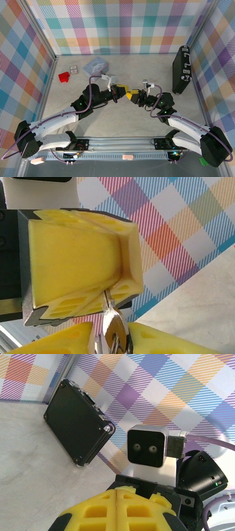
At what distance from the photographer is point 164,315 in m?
0.647

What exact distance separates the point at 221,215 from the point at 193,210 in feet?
0.319

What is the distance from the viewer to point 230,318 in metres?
0.487

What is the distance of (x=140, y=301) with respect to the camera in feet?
2.603

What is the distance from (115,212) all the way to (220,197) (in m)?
0.346

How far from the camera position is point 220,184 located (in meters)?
0.743

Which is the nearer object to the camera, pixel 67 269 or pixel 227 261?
pixel 67 269

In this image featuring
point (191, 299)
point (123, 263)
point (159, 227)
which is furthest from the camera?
point (159, 227)

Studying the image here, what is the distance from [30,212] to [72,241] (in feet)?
0.140

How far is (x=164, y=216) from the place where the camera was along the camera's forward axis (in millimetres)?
742

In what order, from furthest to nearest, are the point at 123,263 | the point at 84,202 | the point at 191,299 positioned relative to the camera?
the point at 84,202
the point at 191,299
the point at 123,263

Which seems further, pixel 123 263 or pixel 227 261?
pixel 227 261

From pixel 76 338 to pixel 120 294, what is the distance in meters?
0.028

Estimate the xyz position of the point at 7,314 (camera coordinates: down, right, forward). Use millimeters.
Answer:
(29, -65, 139)

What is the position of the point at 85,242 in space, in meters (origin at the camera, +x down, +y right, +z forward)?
(-0.008, -0.011, 0.080)

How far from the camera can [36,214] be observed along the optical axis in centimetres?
10.3

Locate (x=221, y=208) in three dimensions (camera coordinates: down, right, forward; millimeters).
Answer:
(-186, 338, 760)

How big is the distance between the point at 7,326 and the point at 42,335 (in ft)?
0.215

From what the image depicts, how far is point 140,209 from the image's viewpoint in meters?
0.727

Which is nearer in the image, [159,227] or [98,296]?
[98,296]

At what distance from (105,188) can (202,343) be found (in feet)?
1.600

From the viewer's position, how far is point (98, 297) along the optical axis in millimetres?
98

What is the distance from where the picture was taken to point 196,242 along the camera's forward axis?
77.4cm
